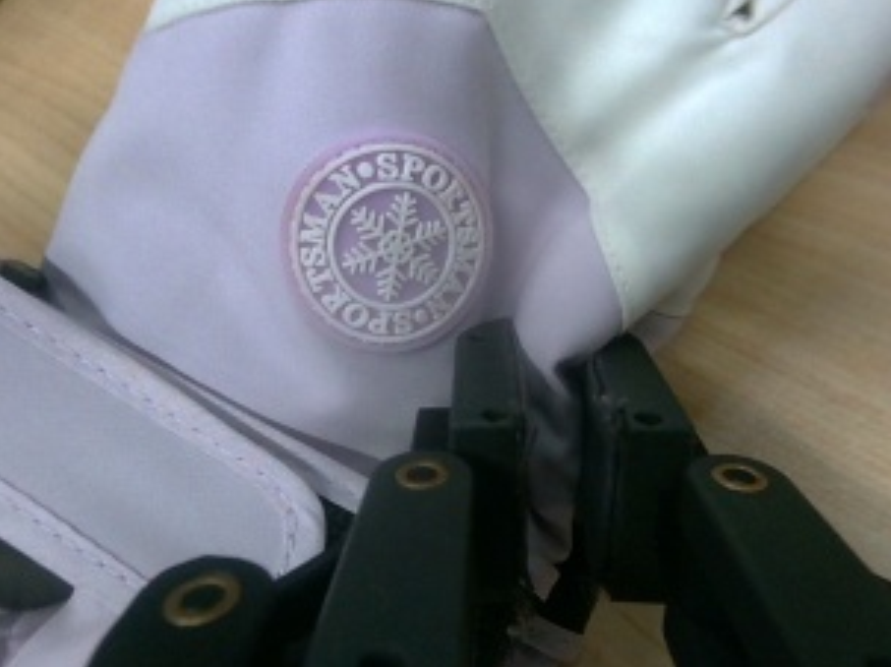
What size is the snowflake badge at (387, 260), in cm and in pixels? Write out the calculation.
Actual size ≈ 2.8 cm
Edges: (387, 143), (387, 343)
Apparent size = 343 − 143 = 200 px
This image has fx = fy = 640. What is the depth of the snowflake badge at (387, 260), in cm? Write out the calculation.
Distance from the camera = focal length × actual size / apparent size = 640 × 2.8 / 200 = 9.0 cm
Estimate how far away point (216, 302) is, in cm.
9.4
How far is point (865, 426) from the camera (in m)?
0.12
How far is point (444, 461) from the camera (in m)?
0.07
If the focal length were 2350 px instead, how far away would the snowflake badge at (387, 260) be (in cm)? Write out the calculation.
Distance from the camera = focal length × actual size / apparent size = 2350 × 2.8 / 200 = 32.9 cm
